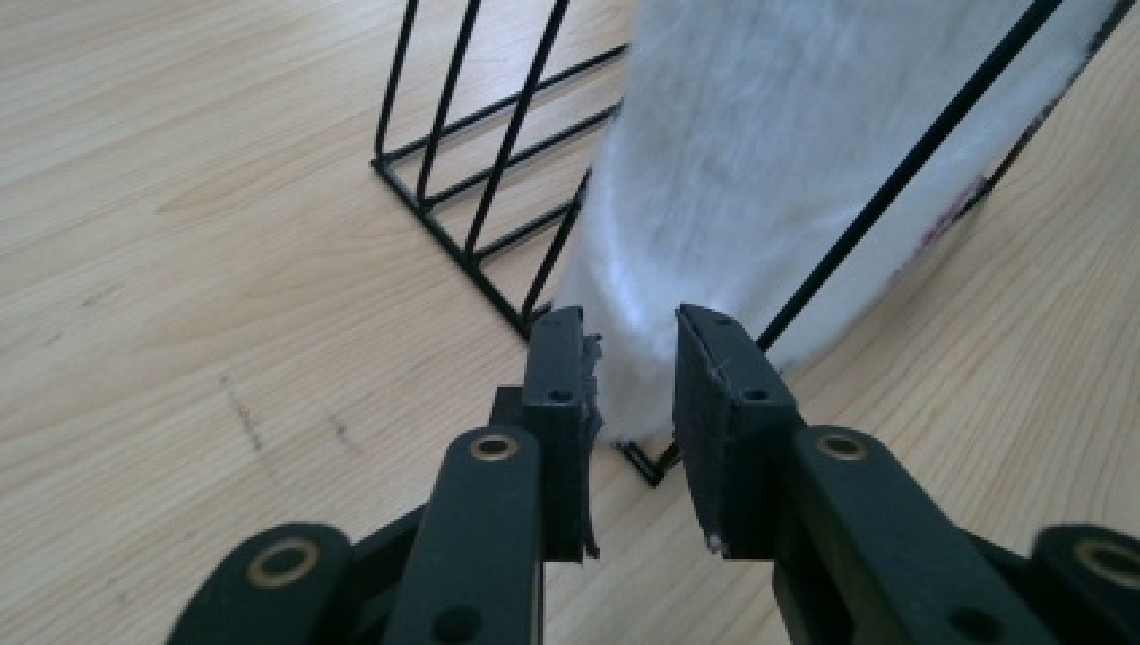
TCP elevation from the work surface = 6.7 cm
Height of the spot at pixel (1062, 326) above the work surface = 0.0 cm
